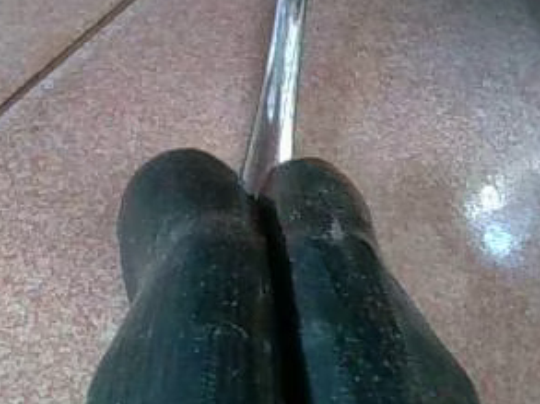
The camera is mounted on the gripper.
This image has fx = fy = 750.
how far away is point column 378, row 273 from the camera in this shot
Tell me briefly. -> 7.4 centimetres, roughly.
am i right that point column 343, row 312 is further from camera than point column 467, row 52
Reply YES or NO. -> NO
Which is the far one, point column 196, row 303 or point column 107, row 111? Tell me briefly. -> That would be point column 107, row 111.
